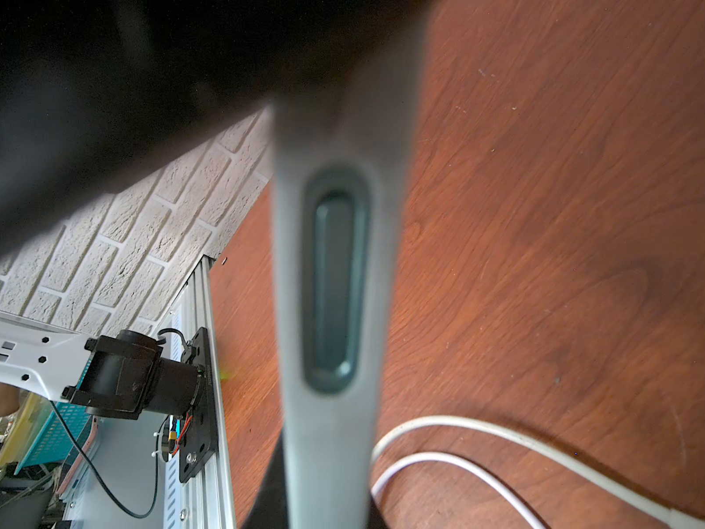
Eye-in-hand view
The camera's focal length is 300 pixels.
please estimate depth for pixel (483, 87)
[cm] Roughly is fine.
I'd estimate 29 cm.
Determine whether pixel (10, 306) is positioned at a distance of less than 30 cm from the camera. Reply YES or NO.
NO
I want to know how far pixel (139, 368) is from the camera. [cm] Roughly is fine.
Depth: 34 cm.
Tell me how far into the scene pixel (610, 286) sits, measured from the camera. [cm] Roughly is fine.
About 17 cm.
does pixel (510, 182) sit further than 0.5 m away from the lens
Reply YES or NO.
NO
